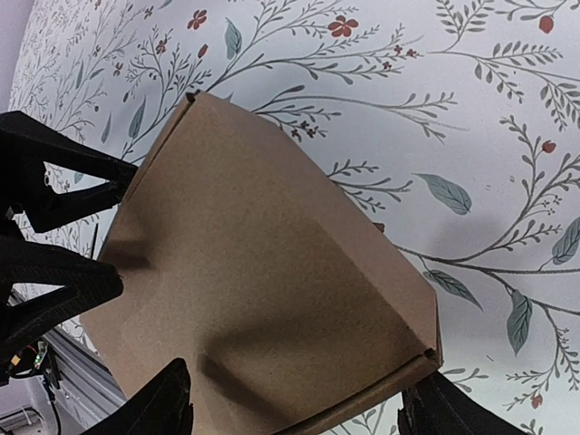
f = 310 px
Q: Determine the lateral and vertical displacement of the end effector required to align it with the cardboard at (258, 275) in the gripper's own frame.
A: 1.0cm to the left / 3.5cm up
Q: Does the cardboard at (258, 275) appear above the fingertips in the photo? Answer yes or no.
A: Yes
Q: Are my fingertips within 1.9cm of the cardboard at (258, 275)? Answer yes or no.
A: No
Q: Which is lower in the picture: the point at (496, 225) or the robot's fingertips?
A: The robot's fingertips
